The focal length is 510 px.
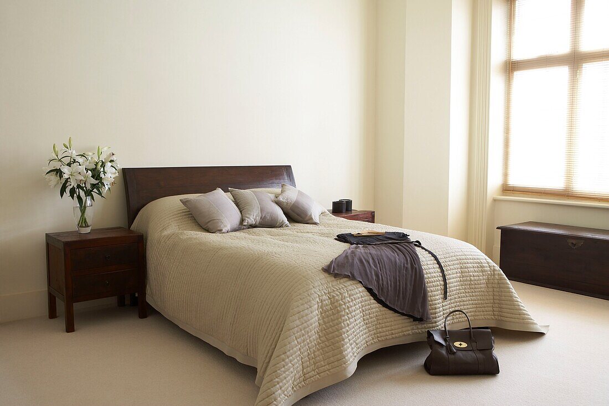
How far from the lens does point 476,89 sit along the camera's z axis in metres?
5.27

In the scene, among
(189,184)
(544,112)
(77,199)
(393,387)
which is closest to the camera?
(393,387)

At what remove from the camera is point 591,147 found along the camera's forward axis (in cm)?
469

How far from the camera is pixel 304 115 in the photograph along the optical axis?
4918 mm

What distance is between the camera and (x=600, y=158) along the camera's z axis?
4633 mm

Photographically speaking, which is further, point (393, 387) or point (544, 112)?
point (544, 112)

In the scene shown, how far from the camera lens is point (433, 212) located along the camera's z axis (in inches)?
206

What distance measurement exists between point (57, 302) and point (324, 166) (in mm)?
2677

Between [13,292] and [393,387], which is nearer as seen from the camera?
[393,387]

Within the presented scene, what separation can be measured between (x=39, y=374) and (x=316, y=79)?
11.4ft

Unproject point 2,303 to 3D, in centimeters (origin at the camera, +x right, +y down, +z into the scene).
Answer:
(-199, 66, 339)

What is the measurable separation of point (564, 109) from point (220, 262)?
374 cm

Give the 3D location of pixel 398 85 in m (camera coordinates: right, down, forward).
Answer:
(0.97, -1.21, 5.25)

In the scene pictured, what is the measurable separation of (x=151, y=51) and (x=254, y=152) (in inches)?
47.5

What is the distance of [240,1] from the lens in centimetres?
437

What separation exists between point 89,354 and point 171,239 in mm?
838

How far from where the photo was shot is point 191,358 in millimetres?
2838

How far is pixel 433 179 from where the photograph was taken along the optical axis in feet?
17.1

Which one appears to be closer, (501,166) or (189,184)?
(189,184)

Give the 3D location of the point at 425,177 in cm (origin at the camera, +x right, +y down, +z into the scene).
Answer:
(124, -26, 524)

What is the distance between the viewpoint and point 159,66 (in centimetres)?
395

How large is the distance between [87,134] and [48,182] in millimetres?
466

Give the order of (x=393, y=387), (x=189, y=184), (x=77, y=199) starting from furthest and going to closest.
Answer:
1. (x=189, y=184)
2. (x=77, y=199)
3. (x=393, y=387)
